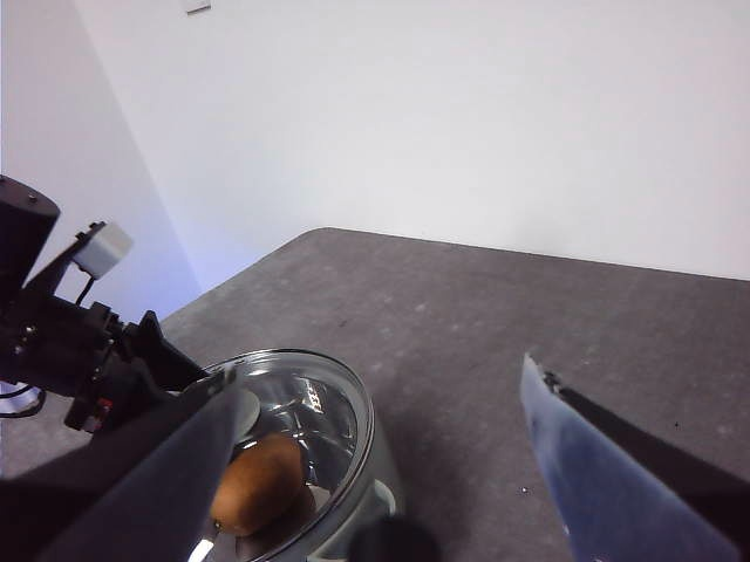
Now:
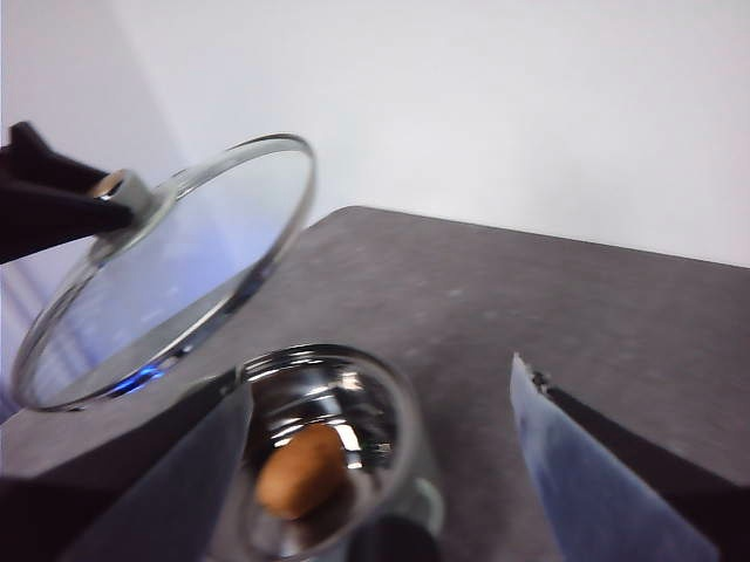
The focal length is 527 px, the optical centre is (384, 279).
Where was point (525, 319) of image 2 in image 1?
[489, 330]
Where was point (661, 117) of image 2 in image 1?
[612, 131]
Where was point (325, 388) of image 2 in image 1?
[284, 403]
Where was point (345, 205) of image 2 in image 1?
[315, 227]
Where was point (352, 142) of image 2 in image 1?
[320, 165]
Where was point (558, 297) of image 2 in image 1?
[521, 309]
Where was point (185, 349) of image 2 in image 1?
moved
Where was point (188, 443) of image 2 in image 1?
on the gripper
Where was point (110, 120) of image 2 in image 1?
[79, 148]
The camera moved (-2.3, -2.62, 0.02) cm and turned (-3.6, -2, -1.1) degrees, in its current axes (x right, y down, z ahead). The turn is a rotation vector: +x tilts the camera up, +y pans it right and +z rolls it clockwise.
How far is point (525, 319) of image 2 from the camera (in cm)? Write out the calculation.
Same point in image 1: (489, 330)
Lens distortion: small
Corrected for the turn = (489, 330) rotated by (3.6, 2, 1.1) degrees = (507, 299)
Shift in y = 299 - 319 = -20 px
Pixels from centre = 299 - 279 = 20 px
Depth = (focal length * move down - pixels from centre * move ahead) / shift = (527 * (-2.62) - 20 * 0.02) / (-20) = (-1380.74 - 0.4) / (-20) = -1381.14 / (-20) = 69.1 cm
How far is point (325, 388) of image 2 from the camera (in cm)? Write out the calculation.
Same point in image 1: (284, 403)
Lens distortion: small
Corrected for the turn = (284, 403) rotated by (3.6, 2, 1.1) degrees = (302, 366)
Shift in x = 302 - 325 = -23 px
Pixels from centre = 302 - 384 = -82 px
Depth = (focal length * move right - pixels from centre * move ahead) / shift = (527 * (-2.3) - (-82) * 0.02) / (-23) = (-1212.1 - (-1.64)) / (-23) = -1210.46 / (-23) = 52.6 cm
